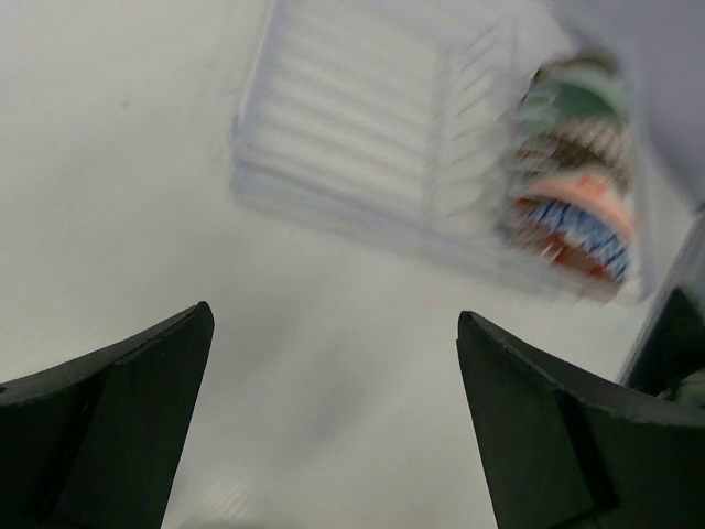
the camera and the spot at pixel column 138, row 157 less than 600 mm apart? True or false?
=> True.
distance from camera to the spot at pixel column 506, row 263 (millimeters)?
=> 486
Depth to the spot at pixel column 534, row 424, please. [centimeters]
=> 8.6
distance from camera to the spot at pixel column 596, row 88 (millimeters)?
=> 420
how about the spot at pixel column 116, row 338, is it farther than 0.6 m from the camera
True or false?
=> False.
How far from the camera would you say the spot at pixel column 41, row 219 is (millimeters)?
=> 309
